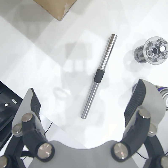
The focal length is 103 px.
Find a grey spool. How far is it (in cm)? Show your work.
Location: (151, 52)
Endpoints: (139, 62), (167, 42)
Size in the image = √((167 - 139)² + (62 - 42)²) = 34 px
Physical size ≈ 7.5 cm
Distance = focal length × physical size / size in the image = 103 × 7.5 / 34 = 22.7 cm
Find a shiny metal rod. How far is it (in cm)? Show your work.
Location: (99, 75)
Endpoints: (83, 118), (114, 34)
Size in the image = √((114 - 83)² + (118 - 34)²) = 90 px
Physical size ≈ 22.7 cm
Distance = focal length × physical size / size in the image = 103 × 22.7 / 90 = 26.0 cm
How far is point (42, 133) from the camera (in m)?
0.078
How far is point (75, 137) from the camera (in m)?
0.281
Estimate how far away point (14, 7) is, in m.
0.245
